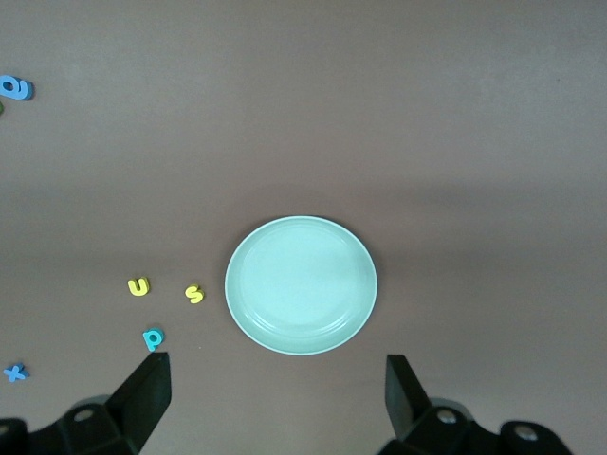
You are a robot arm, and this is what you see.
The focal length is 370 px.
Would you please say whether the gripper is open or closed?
It is open.
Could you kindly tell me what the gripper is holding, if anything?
The gripper isn't holding anything.
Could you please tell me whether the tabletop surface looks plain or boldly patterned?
The surface looks plain, with no bold pattern on it.
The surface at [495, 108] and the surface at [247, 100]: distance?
Roughly 0.30 m.
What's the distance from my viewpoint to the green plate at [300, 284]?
Roughly 0.50 m.
